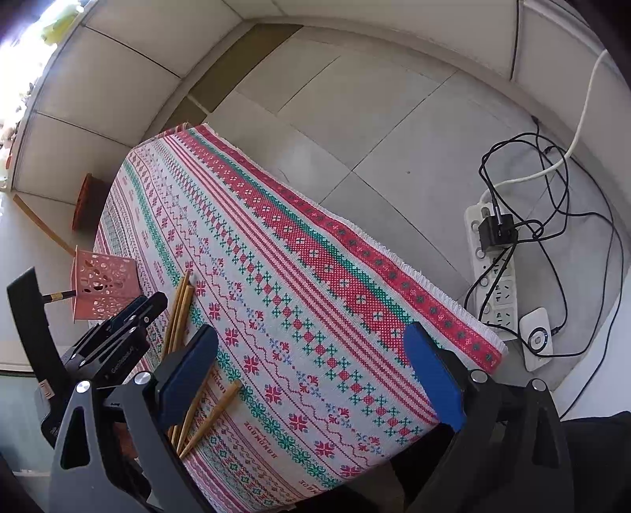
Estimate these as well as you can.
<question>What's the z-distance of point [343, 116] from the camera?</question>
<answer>18.2 in</answer>
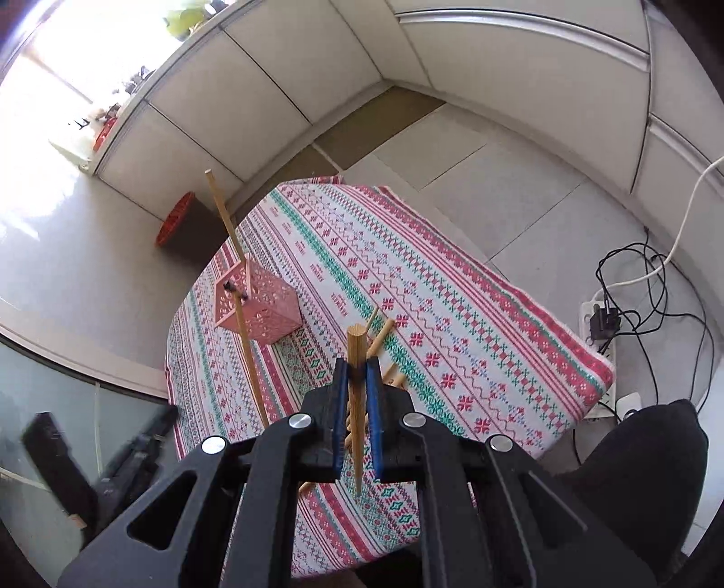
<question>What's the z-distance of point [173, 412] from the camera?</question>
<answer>18.2 in</answer>
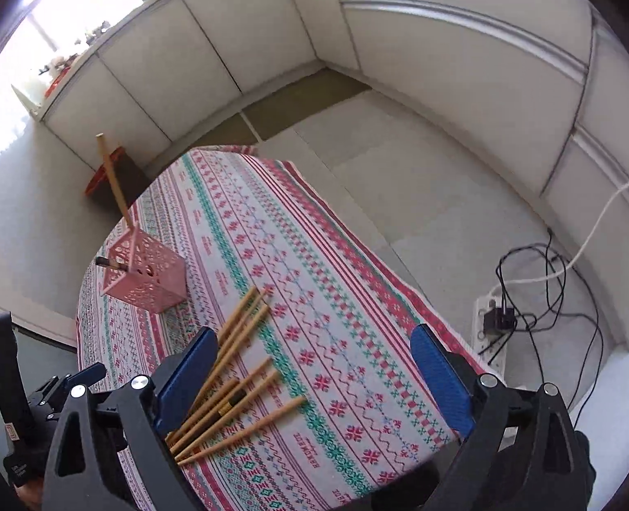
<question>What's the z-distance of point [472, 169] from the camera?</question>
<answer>21.6 in</answer>
